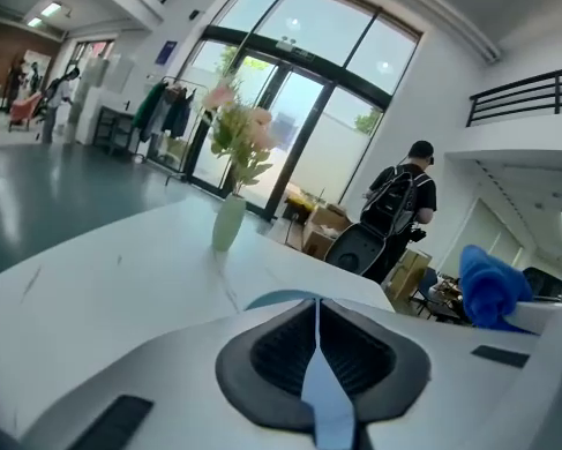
### Could you tell me how far apart pixel 338,103 and pixel 402,304 really are?
3.23 m

### In terms of depth, which comes first from the camera: pixel 170,122 or pixel 321,375?
pixel 321,375

### From the viewpoint of this shot, is pixel 226,169 under 1 m away? Write 1 for yes and 0 for no.
0

### Give an estimate of the distance between pixel 391,130 and pixel 321,375.
2.81 m

### Estimate, in the real 3D scene, the distance from pixel 226,169 to pixel 170,122.
1.08 m

